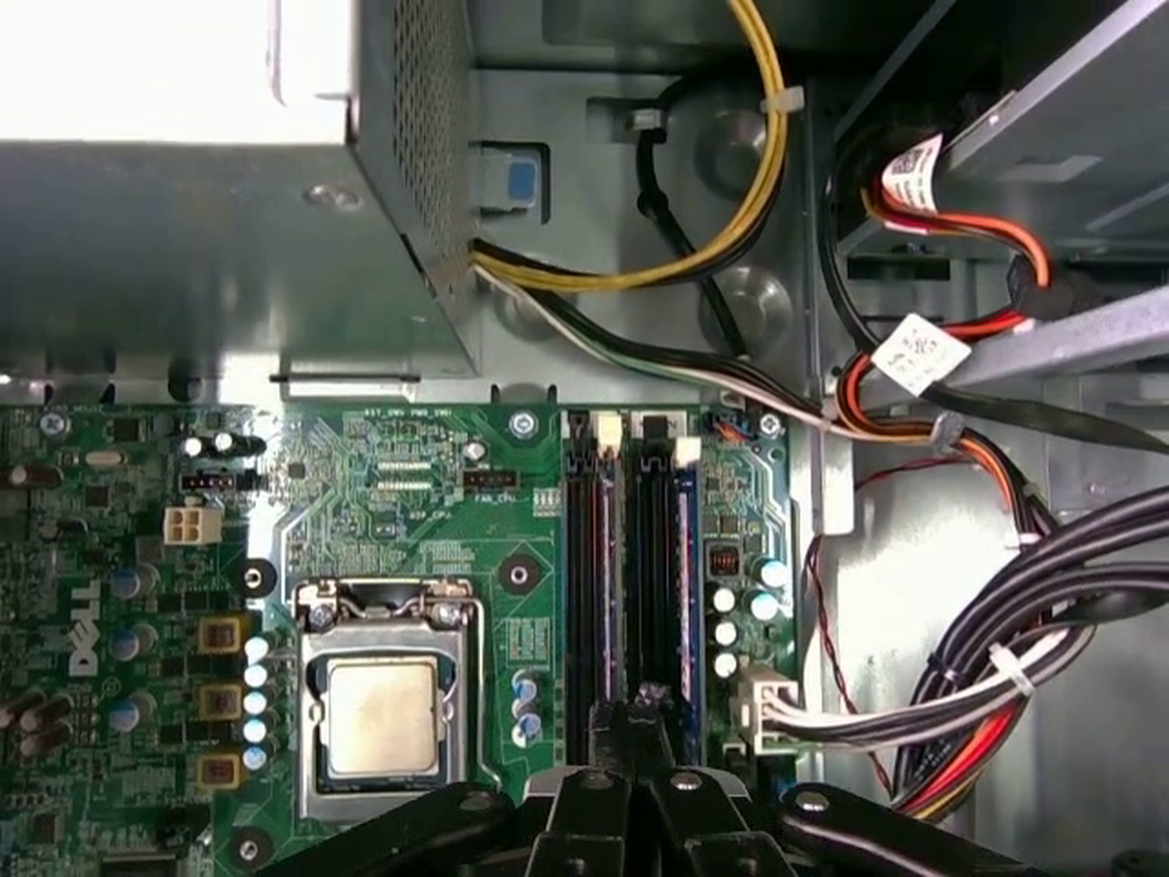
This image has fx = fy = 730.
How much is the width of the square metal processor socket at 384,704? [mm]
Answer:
Around 30 millimetres across.
